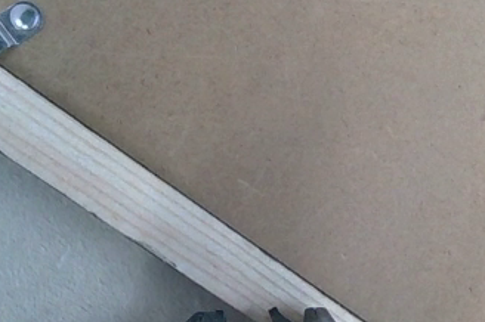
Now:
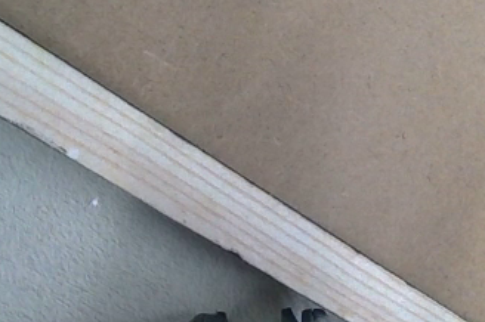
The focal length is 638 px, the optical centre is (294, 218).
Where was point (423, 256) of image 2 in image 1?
out of view
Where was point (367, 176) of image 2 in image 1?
[417, 285]
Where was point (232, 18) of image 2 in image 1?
[310, 150]
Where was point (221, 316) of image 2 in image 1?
on the gripper
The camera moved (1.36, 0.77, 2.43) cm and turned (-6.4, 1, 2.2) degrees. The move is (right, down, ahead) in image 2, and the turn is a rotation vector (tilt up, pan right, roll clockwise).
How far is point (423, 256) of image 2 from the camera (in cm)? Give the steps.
Same point in image 1: out of view, so can't triangulate
Depth by eye ≈ 16.5 cm
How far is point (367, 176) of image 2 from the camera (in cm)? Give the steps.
Same point in image 1: (417, 285)
Lens distortion: small
Without the rotation = (417, 285) rotated by (6.4, -1, -2.2) degrees = (406, 209)
Parallax in x = 406 - 367 = 39 px
Pixels from centre = 406 - 294 = 112 px
Depth = (focal length * move right - pixels from centre * move ahead) / parallax = (638 * 1.36 - 112 * 2.43) / 39 = (867.68 - 272.16) / 39 = 595.52 / 39 = 15.3 cm
